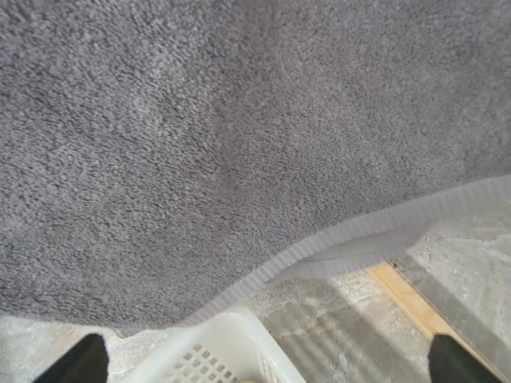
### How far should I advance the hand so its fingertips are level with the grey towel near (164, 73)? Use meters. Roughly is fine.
0.05

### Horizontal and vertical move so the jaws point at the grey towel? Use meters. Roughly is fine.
left 0.04, up 0.06

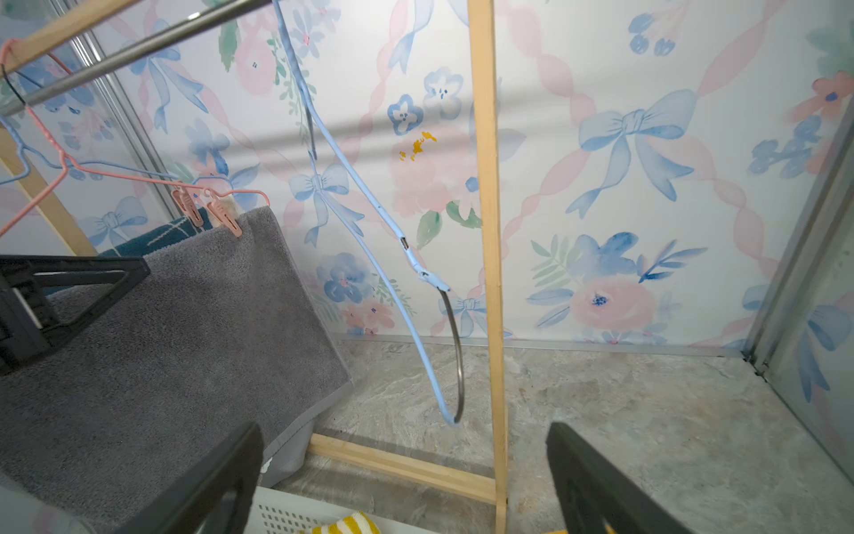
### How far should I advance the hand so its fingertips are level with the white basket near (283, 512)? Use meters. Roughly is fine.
0.14

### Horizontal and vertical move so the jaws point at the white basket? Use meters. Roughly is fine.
left 0.16, down 0.34

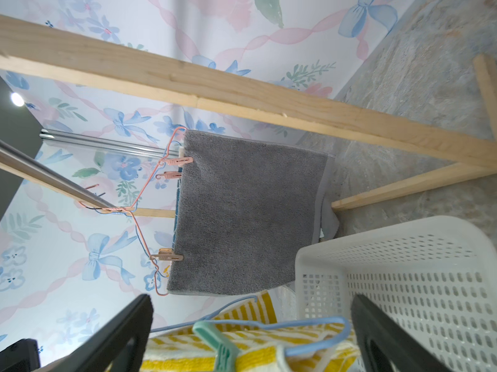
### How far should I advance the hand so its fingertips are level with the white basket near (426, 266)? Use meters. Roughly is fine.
0.17

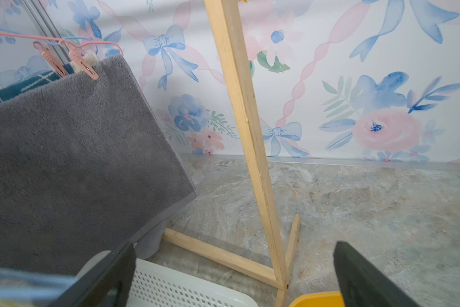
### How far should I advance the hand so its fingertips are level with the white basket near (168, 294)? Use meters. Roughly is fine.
0.14

